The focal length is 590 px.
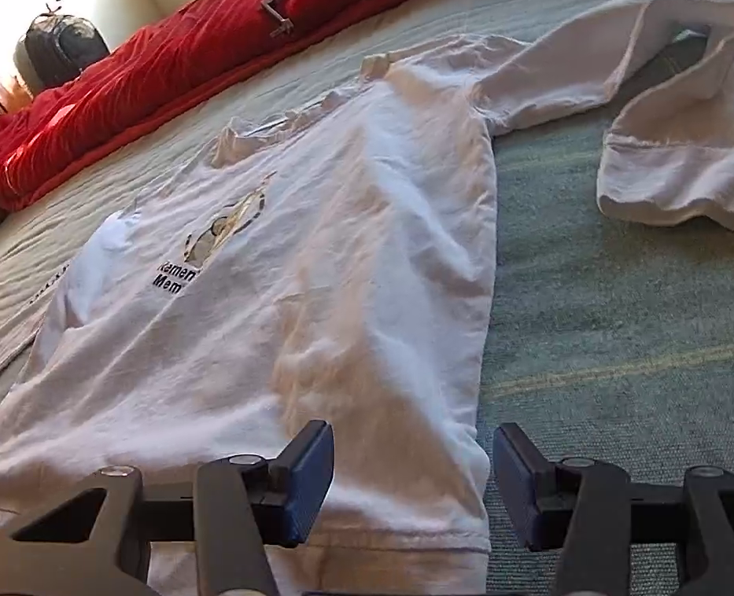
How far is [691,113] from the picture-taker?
10.98 inches

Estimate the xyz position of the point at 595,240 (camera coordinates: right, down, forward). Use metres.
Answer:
(0.107, -0.027, 0.262)

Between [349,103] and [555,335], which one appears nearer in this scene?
[555,335]

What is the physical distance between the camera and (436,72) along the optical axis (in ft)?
1.51

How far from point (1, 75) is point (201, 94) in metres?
1.24

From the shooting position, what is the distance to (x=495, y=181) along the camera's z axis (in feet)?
1.05

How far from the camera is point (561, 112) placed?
1.123 ft

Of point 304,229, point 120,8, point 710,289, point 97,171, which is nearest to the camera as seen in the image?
point 710,289

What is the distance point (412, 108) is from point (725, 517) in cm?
41.4

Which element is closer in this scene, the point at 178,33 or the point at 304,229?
the point at 304,229

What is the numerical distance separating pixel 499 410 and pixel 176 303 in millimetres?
255

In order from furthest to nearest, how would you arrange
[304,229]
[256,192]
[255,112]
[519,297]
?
1. [255,112]
2. [256,192]
3. [304,229]
4. [519,297]

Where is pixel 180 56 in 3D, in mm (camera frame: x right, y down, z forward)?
(-336, -424, 939)

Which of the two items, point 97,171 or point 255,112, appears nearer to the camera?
point 255,112

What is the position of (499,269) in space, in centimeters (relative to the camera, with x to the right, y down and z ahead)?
(6.4, -1.4, 27.9)

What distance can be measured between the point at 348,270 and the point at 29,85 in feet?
6.62

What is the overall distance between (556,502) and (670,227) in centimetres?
20.0

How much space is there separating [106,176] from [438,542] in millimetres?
921

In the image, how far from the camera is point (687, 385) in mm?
190

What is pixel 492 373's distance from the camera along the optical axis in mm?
240

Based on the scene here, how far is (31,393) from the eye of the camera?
43.4 cm

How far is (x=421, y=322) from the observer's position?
0.877ft

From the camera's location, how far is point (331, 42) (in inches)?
30.84
